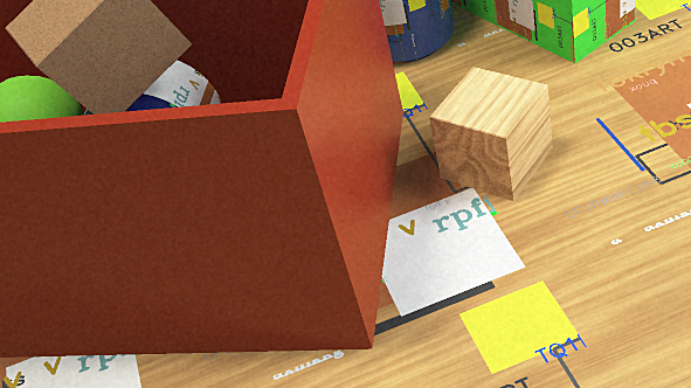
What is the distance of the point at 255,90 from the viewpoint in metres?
0.65

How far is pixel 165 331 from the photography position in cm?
52.6

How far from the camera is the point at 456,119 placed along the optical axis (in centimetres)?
55.5

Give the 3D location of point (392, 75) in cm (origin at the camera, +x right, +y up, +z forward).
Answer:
(3.1, 7.8, 62.0)

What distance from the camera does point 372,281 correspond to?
0.52 m

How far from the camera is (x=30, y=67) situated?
65.7cm

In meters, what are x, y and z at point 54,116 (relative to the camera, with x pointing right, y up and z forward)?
(-0.173, 0.046, 0.563)

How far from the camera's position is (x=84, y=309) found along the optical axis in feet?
1.71

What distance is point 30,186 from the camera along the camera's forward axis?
0.46 meters

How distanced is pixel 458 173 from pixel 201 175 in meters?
0.20

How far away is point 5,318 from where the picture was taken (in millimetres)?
537
